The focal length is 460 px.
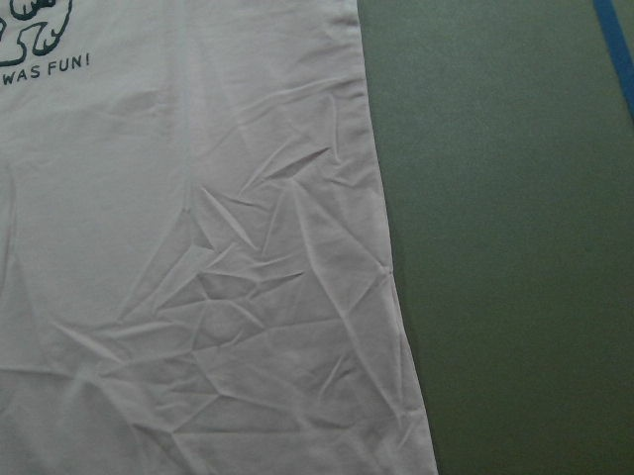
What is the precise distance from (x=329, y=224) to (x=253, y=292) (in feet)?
0.18

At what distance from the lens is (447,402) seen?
22.0 cm

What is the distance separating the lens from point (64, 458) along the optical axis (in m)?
0.25

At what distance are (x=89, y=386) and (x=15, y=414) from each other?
0.05 meters

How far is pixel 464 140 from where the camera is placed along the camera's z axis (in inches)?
9.97

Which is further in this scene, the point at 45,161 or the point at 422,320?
the point at 45,161

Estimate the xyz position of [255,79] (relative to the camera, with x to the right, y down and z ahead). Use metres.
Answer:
(-0.040, -0.098, 0.288)

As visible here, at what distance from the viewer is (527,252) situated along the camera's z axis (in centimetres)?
23.2

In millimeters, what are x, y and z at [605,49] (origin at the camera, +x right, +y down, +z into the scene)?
(159, -103, 252)

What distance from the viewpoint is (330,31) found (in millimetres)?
288

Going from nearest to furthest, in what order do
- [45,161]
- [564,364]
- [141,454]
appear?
[564,364] < [141,454] < [45,161]

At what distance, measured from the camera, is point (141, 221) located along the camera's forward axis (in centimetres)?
27.5

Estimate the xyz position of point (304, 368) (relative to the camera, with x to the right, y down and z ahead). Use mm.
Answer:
(-7, 68, 236)

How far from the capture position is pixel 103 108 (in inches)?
11.88

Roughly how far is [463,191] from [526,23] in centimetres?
11.0

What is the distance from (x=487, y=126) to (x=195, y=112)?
0.17m

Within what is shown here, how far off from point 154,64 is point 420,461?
282 mm

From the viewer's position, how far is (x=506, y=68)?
10.22 inches

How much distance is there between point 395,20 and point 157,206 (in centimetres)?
18.5

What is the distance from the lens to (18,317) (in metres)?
0.27

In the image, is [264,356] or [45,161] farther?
[45,161]

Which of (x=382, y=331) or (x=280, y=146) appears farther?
(x=280, y=146)

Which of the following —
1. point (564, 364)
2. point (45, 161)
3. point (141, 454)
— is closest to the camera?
point (564, 364)
